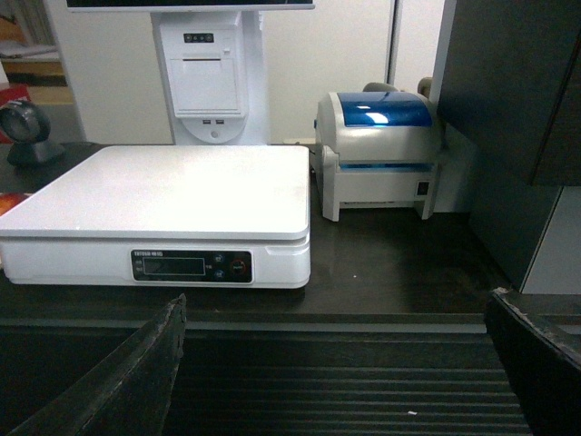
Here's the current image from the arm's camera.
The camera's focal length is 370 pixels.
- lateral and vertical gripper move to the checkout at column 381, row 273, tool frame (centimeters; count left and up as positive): -9.9, -21.7
